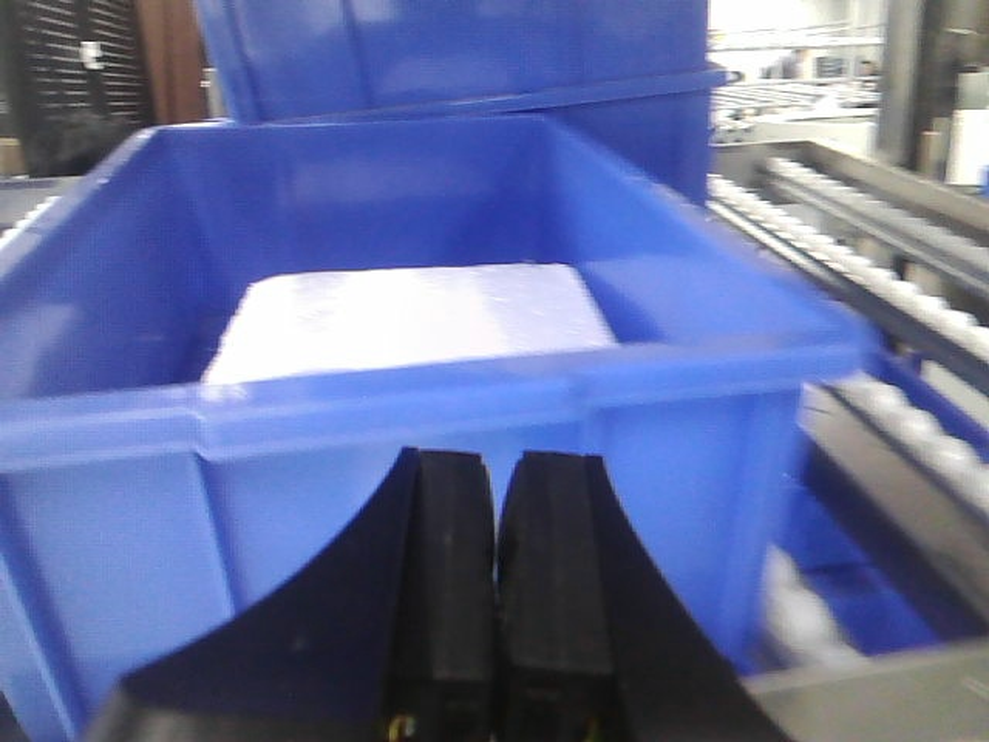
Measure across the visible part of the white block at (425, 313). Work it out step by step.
Actual span: about 24.5 cm
Opposite edges: (224, 333), (592, 297)
Apparent span = sqrt((592 - 224)^2 + (333 - 297)^2) = 370 px
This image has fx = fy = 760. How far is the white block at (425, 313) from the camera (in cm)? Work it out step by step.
Depth = focal length * actual span / apparent span = 760 * 24.5 / 370 = 50.3 cm
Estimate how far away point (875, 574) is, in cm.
41.7
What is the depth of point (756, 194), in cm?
118.6
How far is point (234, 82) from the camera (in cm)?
64.9
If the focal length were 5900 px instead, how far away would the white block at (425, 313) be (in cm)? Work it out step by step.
Depth = focal length * actual span / apparent span = 5900 * 24.5 / 370 = 390.7 cm
